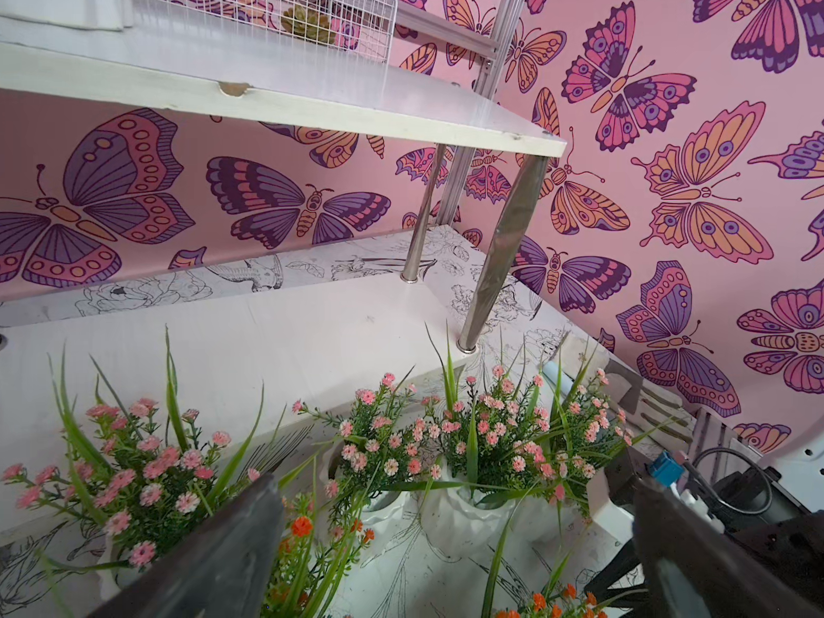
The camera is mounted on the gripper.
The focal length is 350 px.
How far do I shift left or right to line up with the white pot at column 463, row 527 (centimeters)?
0.4 cm to the right
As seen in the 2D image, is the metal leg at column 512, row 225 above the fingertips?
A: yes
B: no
A: yes
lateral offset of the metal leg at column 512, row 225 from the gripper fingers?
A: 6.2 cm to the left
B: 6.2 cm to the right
B: 6.2 cm to the right
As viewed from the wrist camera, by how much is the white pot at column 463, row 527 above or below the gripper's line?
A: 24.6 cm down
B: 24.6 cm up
A: 24.6 cm down
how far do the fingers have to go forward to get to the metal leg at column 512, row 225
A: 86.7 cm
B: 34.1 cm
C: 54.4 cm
B: 34.1 cm
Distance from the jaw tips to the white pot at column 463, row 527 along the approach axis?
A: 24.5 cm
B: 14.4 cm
B: 14.4 cm
